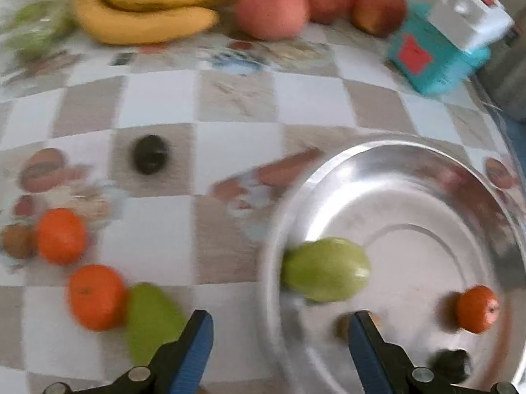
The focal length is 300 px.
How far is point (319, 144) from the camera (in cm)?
22.7
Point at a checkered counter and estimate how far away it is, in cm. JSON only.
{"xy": [234, 124], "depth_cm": 21.9}
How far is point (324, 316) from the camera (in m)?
0.188
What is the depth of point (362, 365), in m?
0.097
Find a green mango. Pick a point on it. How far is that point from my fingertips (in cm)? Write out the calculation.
Where the fingertips would meet: pixel (277, 315), depth ≈ 13.1 cm
Green mango: pixel (326, 268), depth ≈ 16.3 cm
Forward = object depth - fingertip depth = 16.3 - 13.1 = 3.2 cm
Right of the fingertips ≈ 2.7 cm
Down from the fingertips ≈ -1.7 cm
Distance = sqrt(forward^2 + right^2 + down^2) = sqrt(3.2^2 + 2.7^2 + (-1.7)^2) = 4.5 cm
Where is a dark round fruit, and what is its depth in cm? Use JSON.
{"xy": [450, 365], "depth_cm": 17.9}
